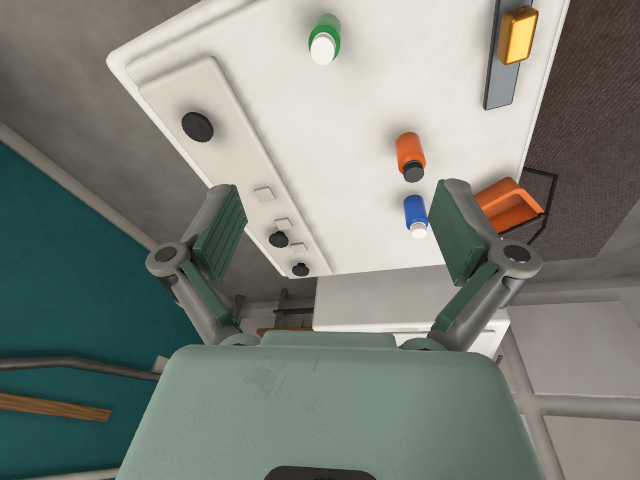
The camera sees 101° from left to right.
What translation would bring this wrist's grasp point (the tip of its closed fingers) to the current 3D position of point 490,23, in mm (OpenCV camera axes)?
(215, -263, 208)

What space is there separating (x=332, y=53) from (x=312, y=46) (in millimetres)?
25

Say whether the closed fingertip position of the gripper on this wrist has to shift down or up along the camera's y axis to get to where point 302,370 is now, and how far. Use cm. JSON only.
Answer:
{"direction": "down", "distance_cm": 4.6}

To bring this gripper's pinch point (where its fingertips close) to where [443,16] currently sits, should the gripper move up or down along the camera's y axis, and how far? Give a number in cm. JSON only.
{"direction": "up", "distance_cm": 27.1}

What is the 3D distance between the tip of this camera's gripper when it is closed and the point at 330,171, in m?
0.432

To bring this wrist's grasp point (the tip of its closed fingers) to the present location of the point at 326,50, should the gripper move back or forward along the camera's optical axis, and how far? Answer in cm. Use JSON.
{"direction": "forward", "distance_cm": 17.5}

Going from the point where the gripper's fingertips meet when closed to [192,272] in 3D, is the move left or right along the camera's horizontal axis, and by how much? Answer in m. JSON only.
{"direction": "left", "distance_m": 0.052}

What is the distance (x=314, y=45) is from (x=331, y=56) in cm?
2.3

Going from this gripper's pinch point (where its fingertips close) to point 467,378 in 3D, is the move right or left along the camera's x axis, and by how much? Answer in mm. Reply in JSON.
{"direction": "right", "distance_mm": 21}

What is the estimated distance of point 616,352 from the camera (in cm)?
182.8

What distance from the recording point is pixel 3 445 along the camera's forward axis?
4.602 ft

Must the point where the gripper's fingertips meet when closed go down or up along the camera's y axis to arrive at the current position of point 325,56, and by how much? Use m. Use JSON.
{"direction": "up", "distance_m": 0.200}

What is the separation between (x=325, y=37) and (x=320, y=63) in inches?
1.04

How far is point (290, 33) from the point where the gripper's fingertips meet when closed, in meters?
0.364

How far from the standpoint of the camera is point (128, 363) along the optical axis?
2.050m

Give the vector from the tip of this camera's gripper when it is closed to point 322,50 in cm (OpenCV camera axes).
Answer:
(-0.5, -20.4, 17.6)

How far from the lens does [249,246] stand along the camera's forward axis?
230.3 cm

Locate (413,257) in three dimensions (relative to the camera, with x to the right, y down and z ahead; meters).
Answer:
(0.268, 0.050, 0.753)

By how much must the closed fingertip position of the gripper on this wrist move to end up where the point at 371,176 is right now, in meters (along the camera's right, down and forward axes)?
(0.100, -0.113, 0.414)

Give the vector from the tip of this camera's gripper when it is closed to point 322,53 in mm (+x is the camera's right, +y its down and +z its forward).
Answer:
(-5, -202, 178)
